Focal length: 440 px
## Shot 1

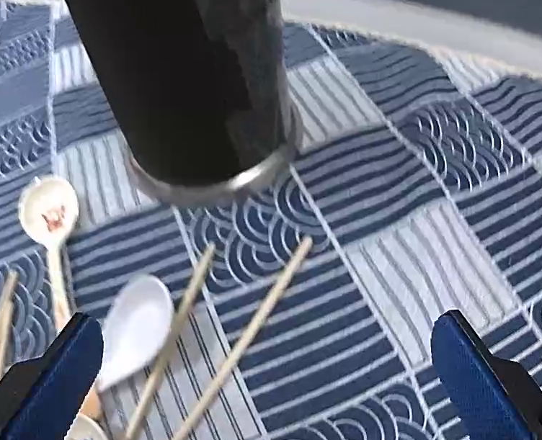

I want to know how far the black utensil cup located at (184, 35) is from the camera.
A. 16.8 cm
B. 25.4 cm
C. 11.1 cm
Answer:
A.
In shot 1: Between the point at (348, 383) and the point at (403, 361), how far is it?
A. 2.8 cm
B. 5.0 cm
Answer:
A.
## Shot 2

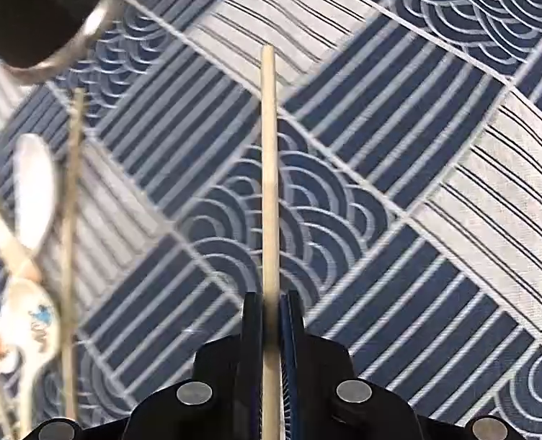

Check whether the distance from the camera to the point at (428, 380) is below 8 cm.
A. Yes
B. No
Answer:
B.
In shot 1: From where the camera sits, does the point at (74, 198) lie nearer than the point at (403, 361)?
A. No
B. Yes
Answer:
A.
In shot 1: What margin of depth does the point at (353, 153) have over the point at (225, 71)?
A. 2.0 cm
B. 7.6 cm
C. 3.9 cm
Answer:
B.
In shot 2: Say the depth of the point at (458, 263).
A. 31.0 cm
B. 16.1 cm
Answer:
B.
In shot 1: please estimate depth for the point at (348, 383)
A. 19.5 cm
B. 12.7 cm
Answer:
A.
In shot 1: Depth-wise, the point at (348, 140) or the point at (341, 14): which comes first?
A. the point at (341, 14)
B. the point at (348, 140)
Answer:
B.
